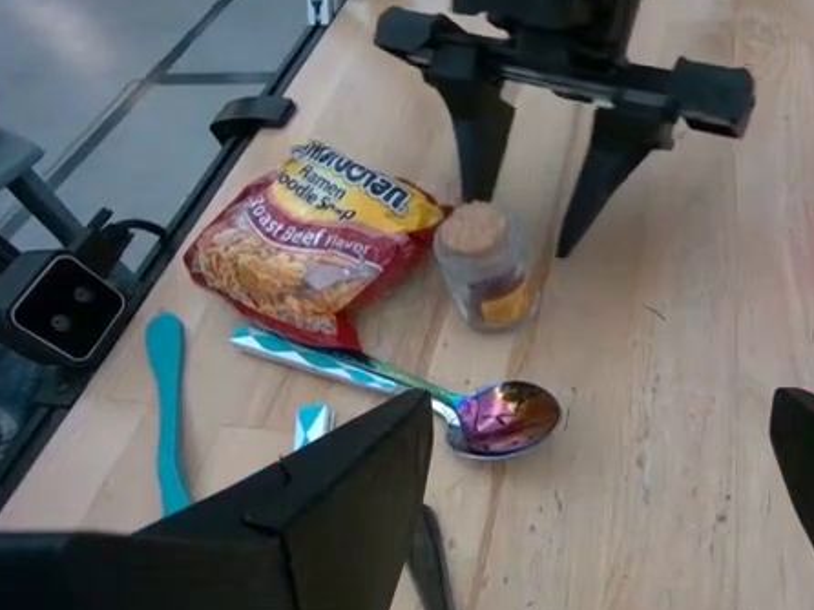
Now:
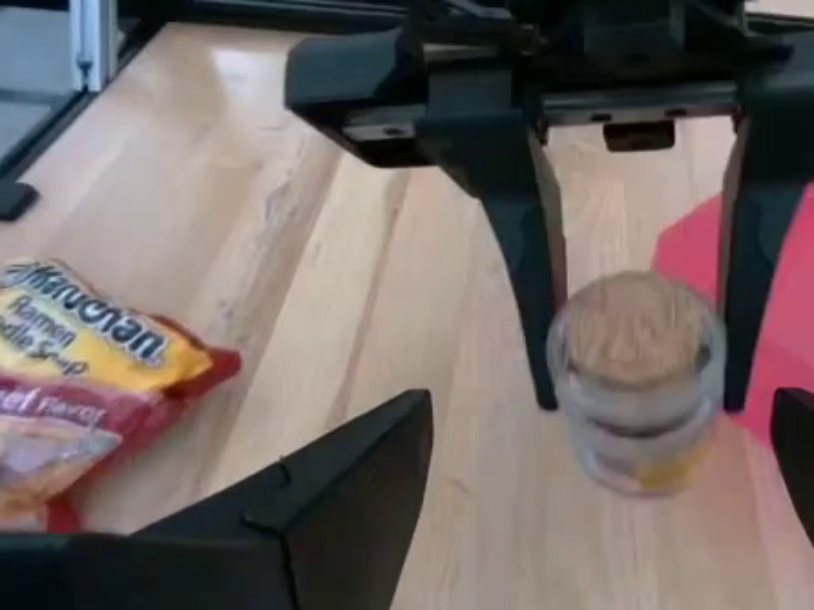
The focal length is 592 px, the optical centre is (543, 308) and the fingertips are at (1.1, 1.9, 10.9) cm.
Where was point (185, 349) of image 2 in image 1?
[423, 202]
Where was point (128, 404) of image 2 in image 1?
[385, 242]
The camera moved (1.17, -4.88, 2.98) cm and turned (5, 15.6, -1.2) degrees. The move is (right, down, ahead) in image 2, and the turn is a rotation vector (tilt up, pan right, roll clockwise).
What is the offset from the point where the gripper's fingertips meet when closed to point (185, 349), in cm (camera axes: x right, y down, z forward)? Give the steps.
Same point in image 1: (423, 202)
Lens distortion: small
Corrected for the turn = (423, 202) rotated by (-5, -15.6, 1.2) degrees = (245, 243)
Disparity in y = 243 - 349 = -106 px
Pixels from centre = 243 - 308 = -65 px
Depth = (focal length * move down - pixels from centre * move ahead) / disparity = (592 * (-4.88) - (-65) * 2.98) / (-106) = (-2888.96 - (-193.7)) / (-106) = -2695.26 / (-106) = 25.4 cm
Right of the camera ≈ -15.5 cm
Down from the camera ≈ 1.8 cm
From the fingertips = (right, down, depth) - fingertips = (-15.5, 1.8, 25.4) - (1.1, 1.9, 10.9) = (-16.6, -0.1, 14.5) cm
If I closed now, would that point be between the fingertips? no
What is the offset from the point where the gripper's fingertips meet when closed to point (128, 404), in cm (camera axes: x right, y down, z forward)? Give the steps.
Same point in image 1: (385, 242)
Lens distortion: small
Corrected for the turn = (385, 242) rotated by (-5, -15.6, 1.2) degrees = (197, 284)
Disparity in y = 284 - 404 = -120 px
Pixels from centre = 284 - 308 = -24 px
Depth = (focal length * move down - pixels from centre * move ahead) / disparity = (592 * (-4.88) - (-24) * 2.98) / (-120) = (-2888.96 - (-71.52)) / (-120) = -2817.44 / (-120) = 23.5 cm
Right of the camera ≈ -16.7 cm
Down from the camera ≈ 3.9 cm
From the fingertips = (right, down, depth) - fingertips = (-16.7, 3.9, 23.5) - (1.1, 1.9, 10.9) = (-17.8, 2.0, 12.6) cm
If I closed now, would that point be between the fingertips? no
